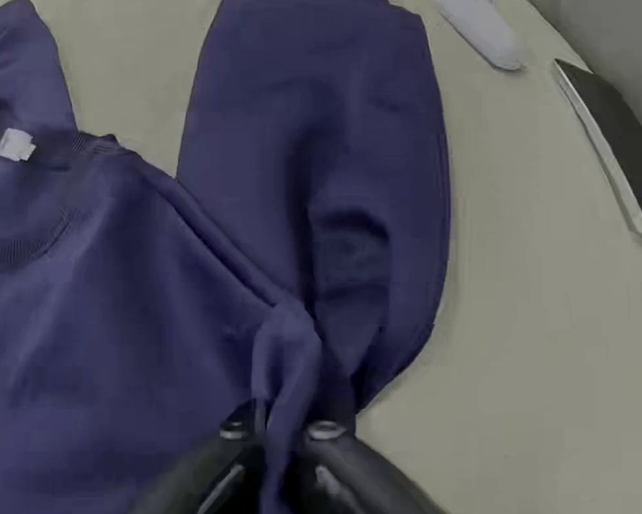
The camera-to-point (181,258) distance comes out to 5.2 inches.
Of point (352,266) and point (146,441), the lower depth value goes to point (146,441).
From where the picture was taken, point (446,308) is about 5.6 inches away.
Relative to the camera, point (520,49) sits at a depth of 8.1 inches.
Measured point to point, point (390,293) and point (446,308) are 1.1 inches apart.
